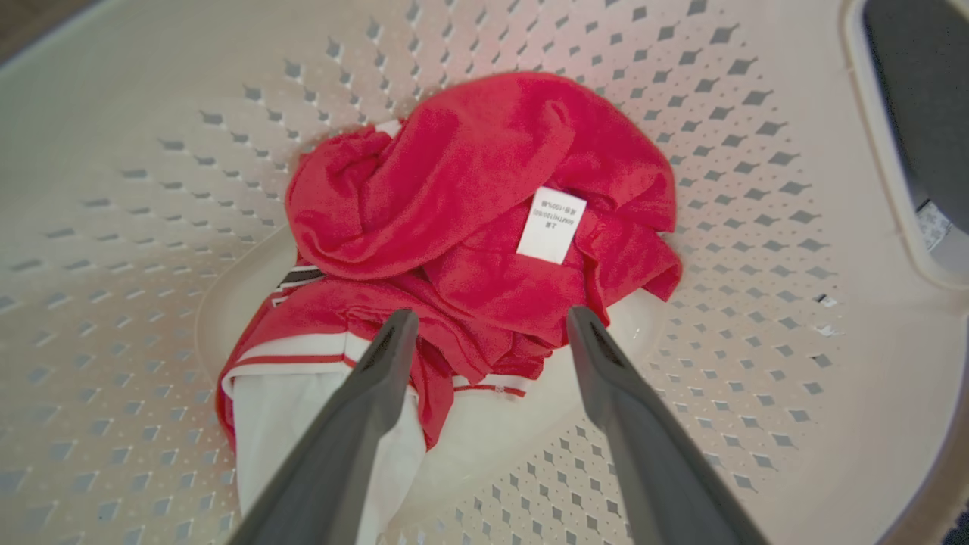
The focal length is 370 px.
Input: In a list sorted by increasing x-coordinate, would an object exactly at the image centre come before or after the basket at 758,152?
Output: before
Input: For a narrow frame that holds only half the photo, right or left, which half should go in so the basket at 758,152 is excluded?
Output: left
